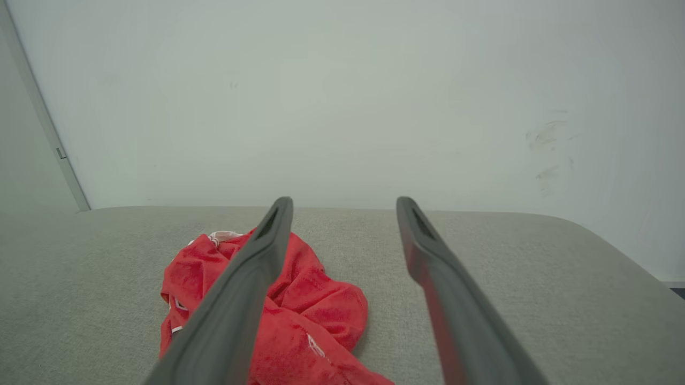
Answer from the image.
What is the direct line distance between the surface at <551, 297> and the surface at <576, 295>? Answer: 1.2 inches
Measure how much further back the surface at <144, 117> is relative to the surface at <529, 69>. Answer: 7.2 inches
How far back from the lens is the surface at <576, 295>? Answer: 11.3 inches
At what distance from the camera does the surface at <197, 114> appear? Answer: 27.2 inches
